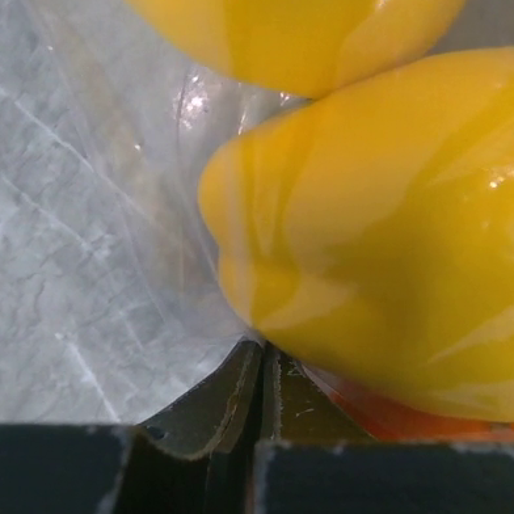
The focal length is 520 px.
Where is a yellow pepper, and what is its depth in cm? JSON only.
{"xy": [432, 231], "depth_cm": 10.0}
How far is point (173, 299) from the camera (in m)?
0.172
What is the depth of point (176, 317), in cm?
17.5
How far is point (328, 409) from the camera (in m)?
0.088
